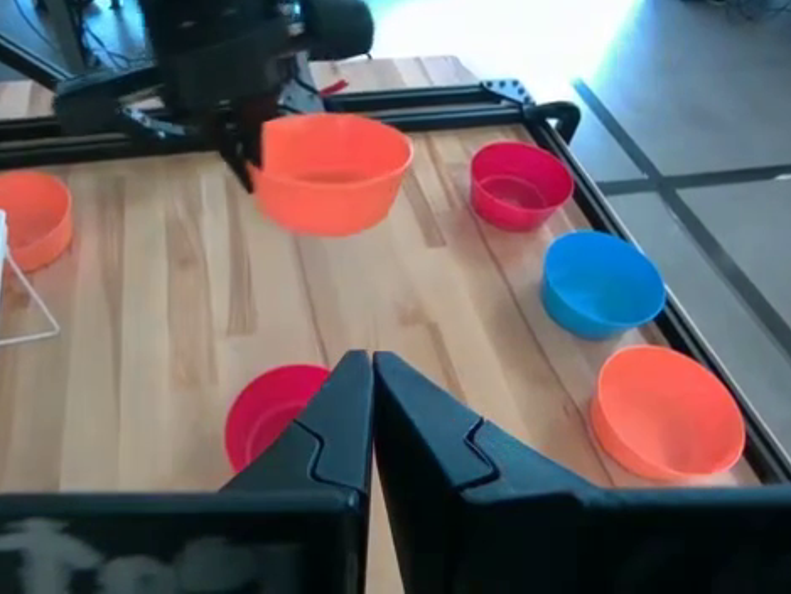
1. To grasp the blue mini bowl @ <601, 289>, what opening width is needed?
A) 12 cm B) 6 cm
A
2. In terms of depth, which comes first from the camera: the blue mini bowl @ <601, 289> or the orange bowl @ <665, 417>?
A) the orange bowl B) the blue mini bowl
A
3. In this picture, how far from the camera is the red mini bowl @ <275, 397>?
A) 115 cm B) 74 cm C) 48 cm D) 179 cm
C
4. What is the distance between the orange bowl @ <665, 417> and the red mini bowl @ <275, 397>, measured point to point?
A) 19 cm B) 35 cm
B
